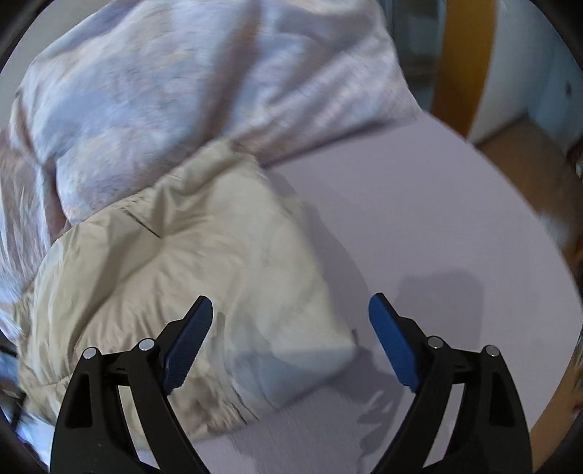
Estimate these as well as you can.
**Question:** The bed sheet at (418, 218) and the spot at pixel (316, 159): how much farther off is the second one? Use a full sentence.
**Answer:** Relative to the bed sheet at (418, 218), the spot at pixel (316, 159) is further back by 0.064 m.

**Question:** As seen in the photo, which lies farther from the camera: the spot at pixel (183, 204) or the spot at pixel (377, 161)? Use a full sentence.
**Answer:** Between the spot at pixel (183, 204) and the spot at pixel (377, 161), the greater distance from the camera belongs to the spot at pixel (377, 161).

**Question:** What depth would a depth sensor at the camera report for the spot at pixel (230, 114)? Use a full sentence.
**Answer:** The distance between the camera and the spot at pixel (230, 114) comes out to 0.222 m.

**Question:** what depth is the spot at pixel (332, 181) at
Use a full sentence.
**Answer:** Seen from the camera, the spot at pixel (332, 181) lies at a depth of 0.249 m.

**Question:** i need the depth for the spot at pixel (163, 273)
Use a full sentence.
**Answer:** From the viewpoint of this photo, the spot at pixel (163, 273) is 0.190 m away.

